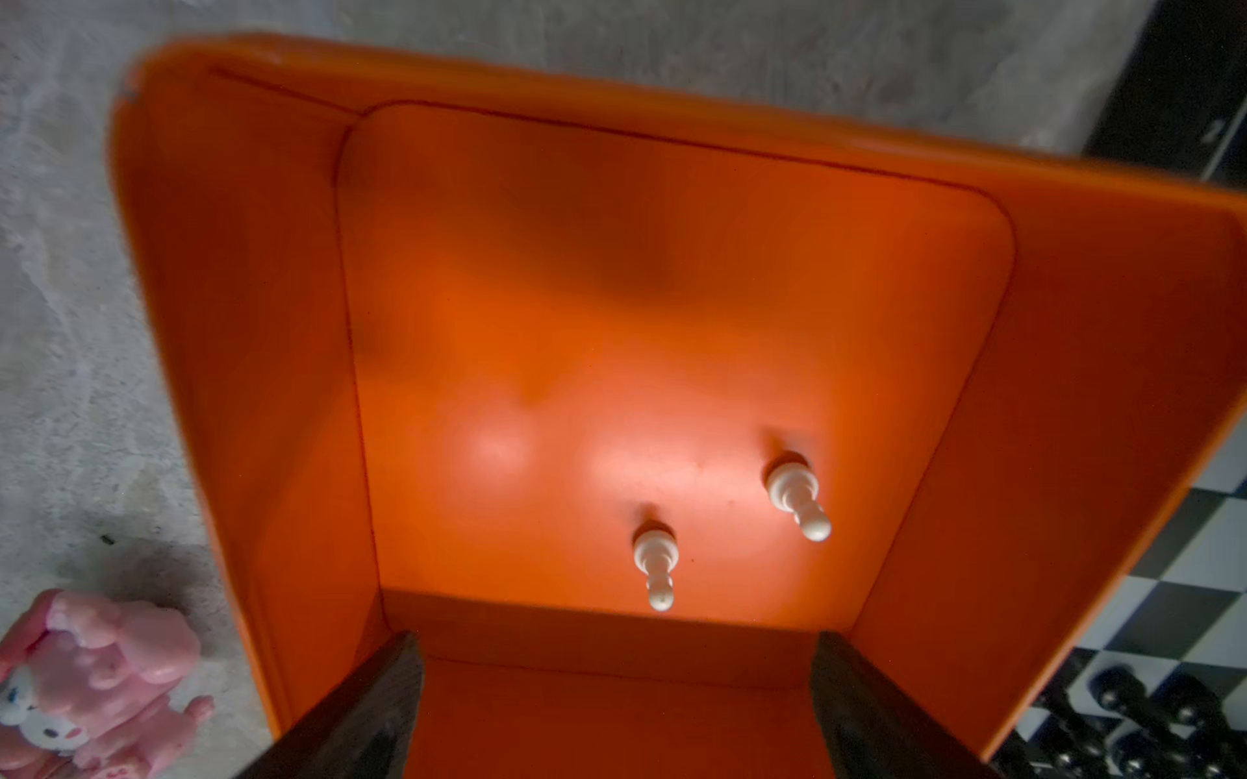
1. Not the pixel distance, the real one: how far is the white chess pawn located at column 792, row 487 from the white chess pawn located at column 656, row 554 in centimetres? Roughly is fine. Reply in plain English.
It's about 5 centimeters.
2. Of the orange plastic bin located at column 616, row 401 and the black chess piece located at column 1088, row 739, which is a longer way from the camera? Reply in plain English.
It would be the black chess piece.
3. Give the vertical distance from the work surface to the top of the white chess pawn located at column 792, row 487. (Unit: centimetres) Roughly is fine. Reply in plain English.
It reaches 3 centimeters.
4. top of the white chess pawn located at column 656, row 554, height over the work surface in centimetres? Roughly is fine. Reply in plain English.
Its top is 3 centimeters up.
